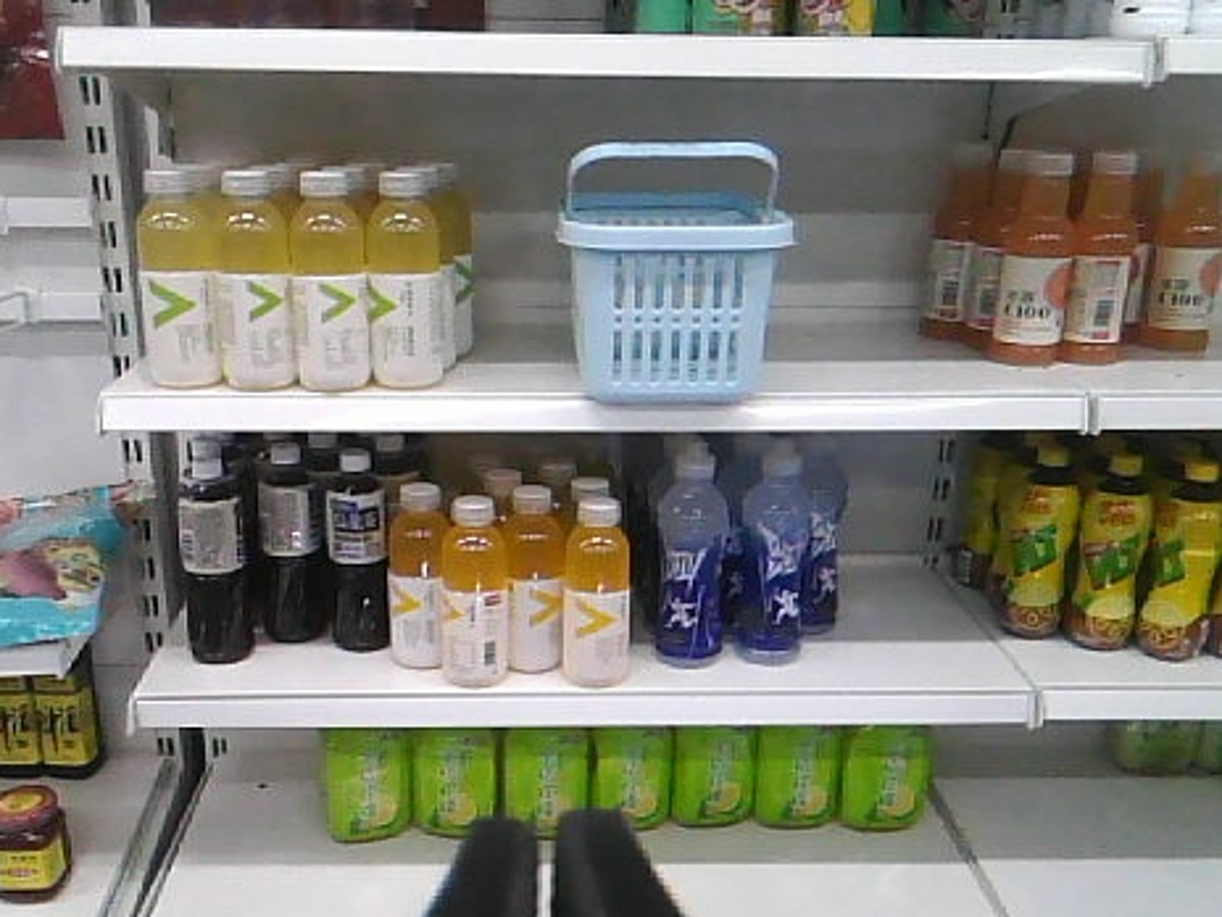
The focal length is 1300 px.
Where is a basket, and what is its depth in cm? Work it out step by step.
Location: (678, 293)
Edge pixels: (570, 272), (775, 272)
Size in the image = 775 - 570 = 205 px
Actual size ≈ 17.4 cm
Depth = focal length · actual size / size in the image = 1300 · 17.4 / 205 = 110.3 cm
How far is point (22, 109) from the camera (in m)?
1.331
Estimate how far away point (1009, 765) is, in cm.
164.9
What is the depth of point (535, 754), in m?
1.448
